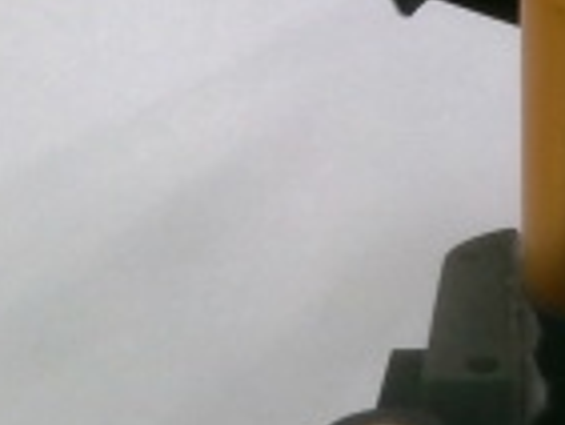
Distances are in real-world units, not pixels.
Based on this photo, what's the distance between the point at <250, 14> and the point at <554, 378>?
It comes to 0.426 m.

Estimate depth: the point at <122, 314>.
The point at <122, 314> sits about 0.281 m away.

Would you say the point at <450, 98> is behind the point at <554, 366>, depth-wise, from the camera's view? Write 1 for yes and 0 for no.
1

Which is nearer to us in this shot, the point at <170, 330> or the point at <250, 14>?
That would be the point at <170, 330>.

